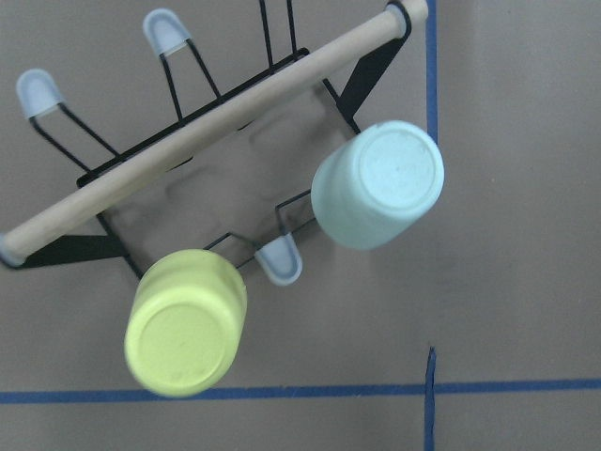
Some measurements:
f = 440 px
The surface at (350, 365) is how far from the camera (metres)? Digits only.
0.372
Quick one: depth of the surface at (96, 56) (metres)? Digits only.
0.369
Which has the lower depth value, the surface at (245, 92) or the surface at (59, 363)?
surface at (245, 92)
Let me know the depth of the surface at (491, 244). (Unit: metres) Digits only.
0.378
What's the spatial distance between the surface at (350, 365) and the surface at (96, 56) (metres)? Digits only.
0.339
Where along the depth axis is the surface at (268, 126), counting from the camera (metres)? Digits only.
0.372
